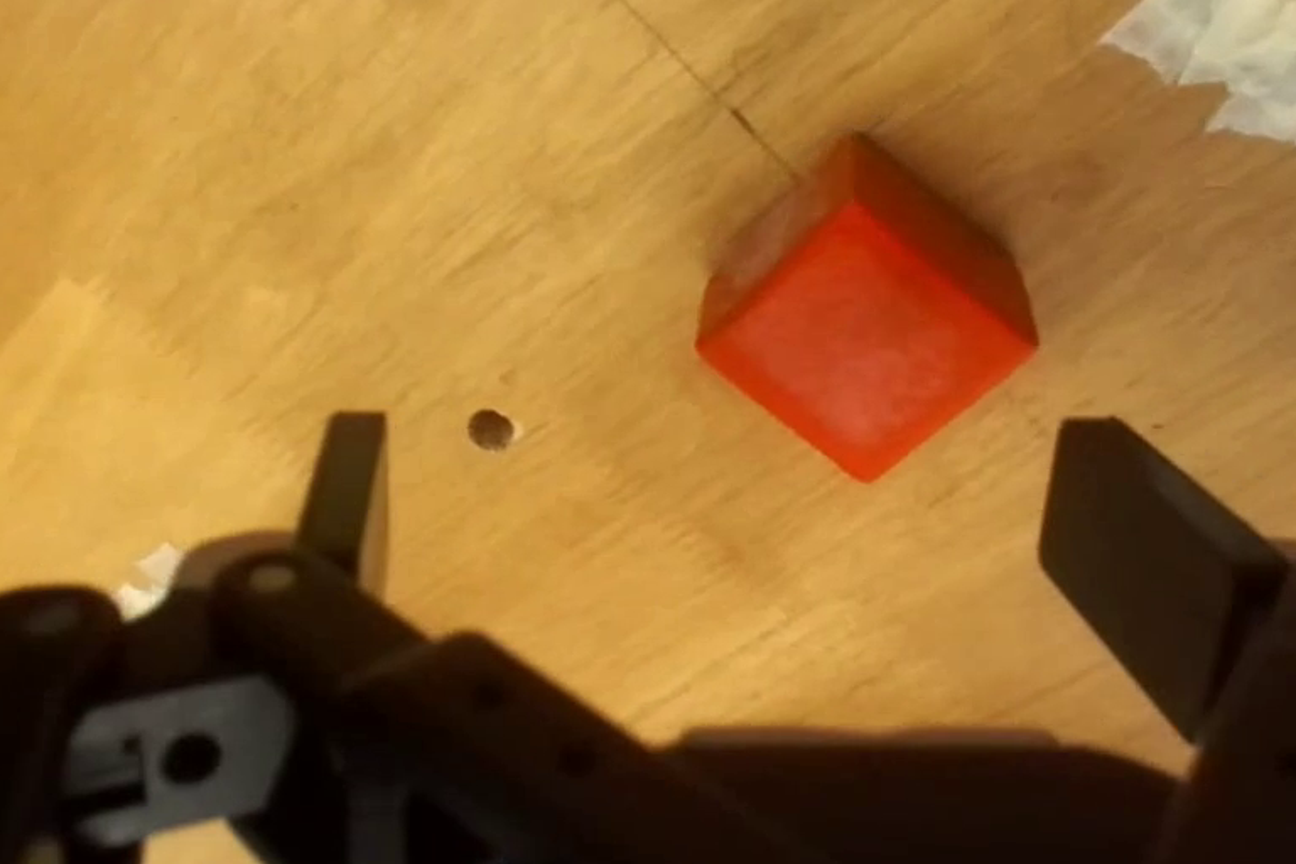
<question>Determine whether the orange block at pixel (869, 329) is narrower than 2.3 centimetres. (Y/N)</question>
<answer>N</answer>
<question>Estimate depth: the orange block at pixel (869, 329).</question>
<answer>About 18.7 centimetres</answer>
